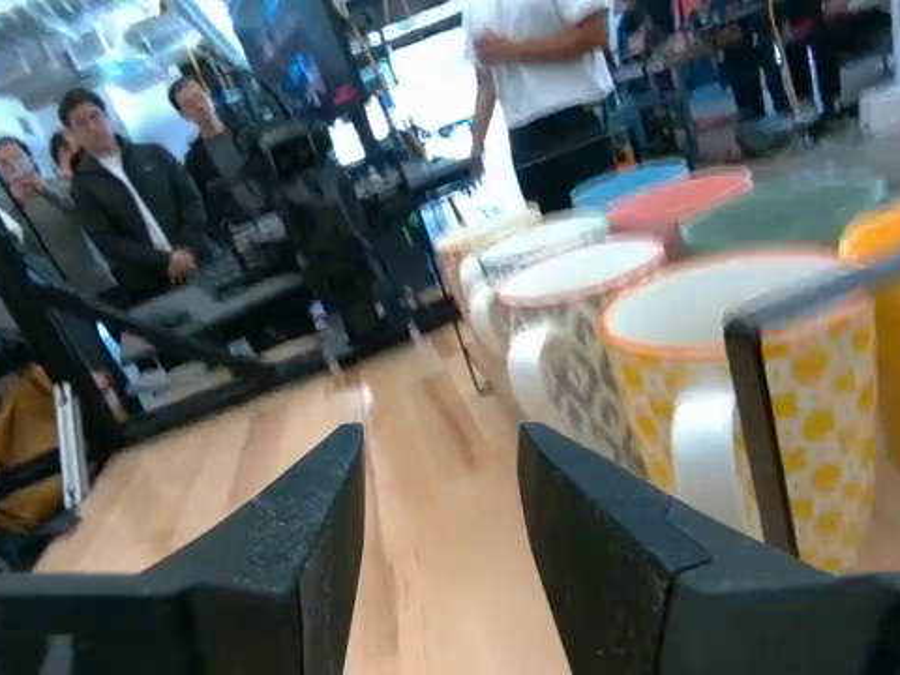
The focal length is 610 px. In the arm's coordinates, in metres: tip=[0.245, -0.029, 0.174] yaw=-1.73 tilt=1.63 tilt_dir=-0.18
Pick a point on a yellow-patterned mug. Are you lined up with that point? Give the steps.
Yellow-patterned mug: at (825, 424)
Where the gripper would land if lowered vertically: below the picture
Error right in the picture ~ 0.103 m
Error up in the picture ~ 0.064 m
Picture right, in the arm's axes = (cos(yaw), sin(yaw)) = (cos(-1.73), sin(-1.73)) = (-0.159, -0.987)
Picture up, in the arm's axes = (-sin(yaw), cos(yaw)) = (0.987, -0.159)
Move = error right * picture right + error up * picture up = 0.103 * (-0.159, -0.987) + 0.064 * (0.987, -0.159) = (0.047, -0.112) m
Target = tip + move = (0.245, -0.029) + (0.047, -0.112) = (0.292, -0.141) m
Length of the move = sqrt(0.047**2 + (-0.112)**2) = 0.121 m
Lined up (within 0.02 m)? 0.121 >= 0.02, so no
